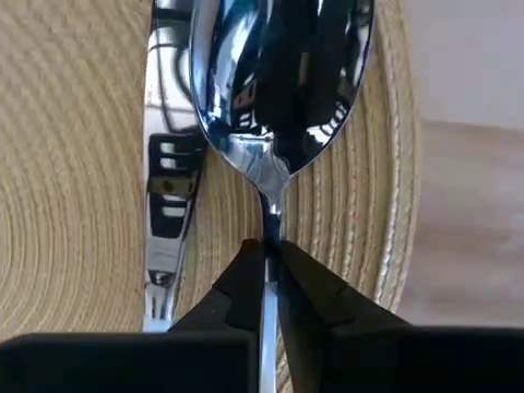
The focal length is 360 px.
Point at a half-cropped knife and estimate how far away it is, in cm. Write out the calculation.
Position in the image: (174, 140)
Opposite edges: (144, 165), (202, 165)
Apparent size = 202 - 144 = 58 px
True size ≈ 1.7 cm
Distance from the camera = focal length × true size / apparent size = 360 × 1.7 / 58 = 10.6 cm
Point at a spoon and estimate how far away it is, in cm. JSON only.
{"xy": [280, 49], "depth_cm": 8.7}
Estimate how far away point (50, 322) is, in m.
0.138
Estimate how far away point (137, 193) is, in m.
0.114
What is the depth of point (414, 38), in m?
0.087
